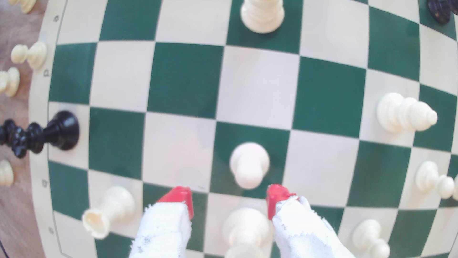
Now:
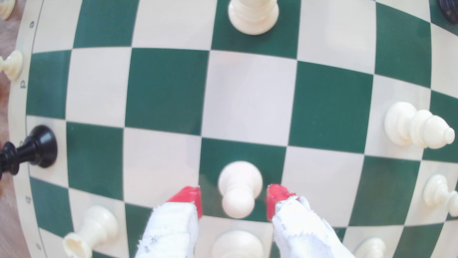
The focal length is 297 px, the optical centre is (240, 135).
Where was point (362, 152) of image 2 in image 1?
[357, 137]
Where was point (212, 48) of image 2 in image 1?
[226, 44]
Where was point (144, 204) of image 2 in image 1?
[162, 183]
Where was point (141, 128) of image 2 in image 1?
[162, 113]
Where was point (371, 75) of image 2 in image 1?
[364, 69]
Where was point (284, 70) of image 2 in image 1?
[288, 64]
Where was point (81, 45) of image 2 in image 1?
[107, 38]
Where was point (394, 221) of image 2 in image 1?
[389, 204]
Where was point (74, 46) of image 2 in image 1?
[100, 39]
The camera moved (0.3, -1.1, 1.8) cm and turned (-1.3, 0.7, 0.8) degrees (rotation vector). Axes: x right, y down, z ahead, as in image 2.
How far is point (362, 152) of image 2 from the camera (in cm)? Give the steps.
In image 1: (357, 137)
Lens distortion: too large to triangulate
Depth by eye ≈ 12.5 cm
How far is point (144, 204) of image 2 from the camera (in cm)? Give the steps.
In image 1: (162, 183)
Lens distortion: too large to triangulate
Depth by eye ≈ 13.2 cm
